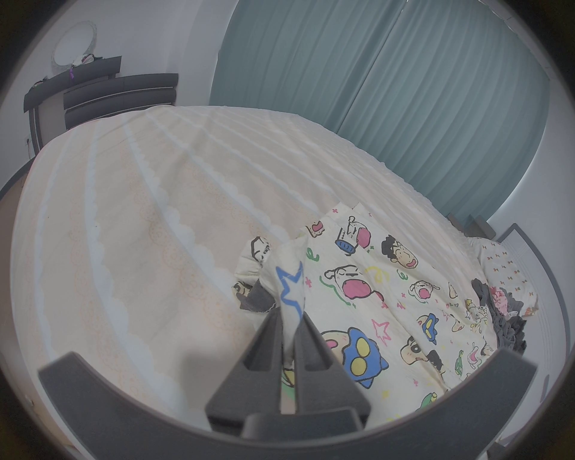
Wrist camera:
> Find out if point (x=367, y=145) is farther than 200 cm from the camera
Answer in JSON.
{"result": false}
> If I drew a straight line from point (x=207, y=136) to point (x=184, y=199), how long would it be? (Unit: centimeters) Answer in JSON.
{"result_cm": 20.6}
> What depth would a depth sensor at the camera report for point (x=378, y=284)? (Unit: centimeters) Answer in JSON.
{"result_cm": 14.7}
